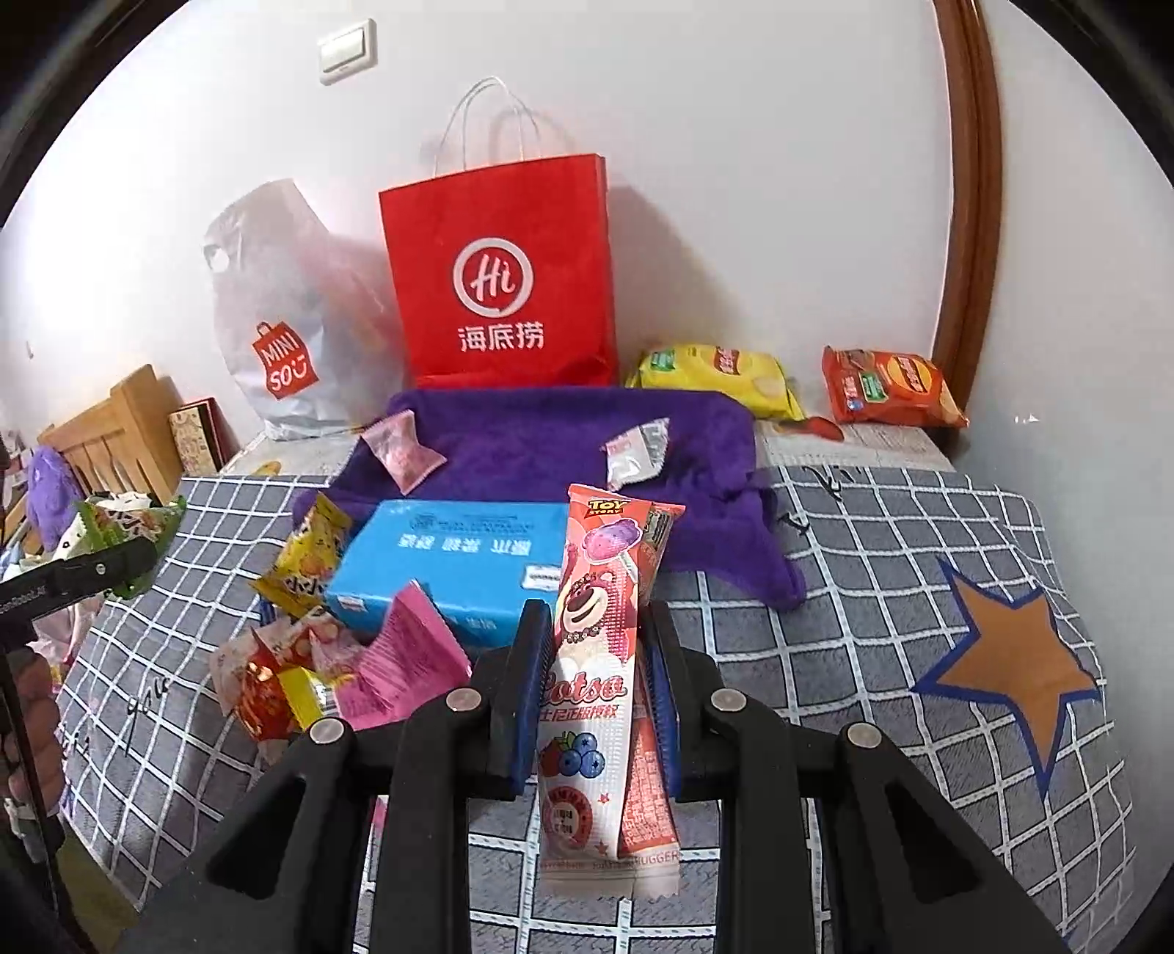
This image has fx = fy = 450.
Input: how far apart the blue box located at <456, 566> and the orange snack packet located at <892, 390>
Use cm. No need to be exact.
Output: 51 cm
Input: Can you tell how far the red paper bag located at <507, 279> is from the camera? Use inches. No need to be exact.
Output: 16 in
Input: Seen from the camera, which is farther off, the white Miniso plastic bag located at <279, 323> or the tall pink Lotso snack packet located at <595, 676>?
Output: the white Miniso plastic bag
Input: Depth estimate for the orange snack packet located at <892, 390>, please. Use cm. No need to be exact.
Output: 45 cm
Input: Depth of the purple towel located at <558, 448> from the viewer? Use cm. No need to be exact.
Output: 42 cm
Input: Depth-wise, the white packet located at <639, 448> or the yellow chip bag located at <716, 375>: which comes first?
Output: the white packet
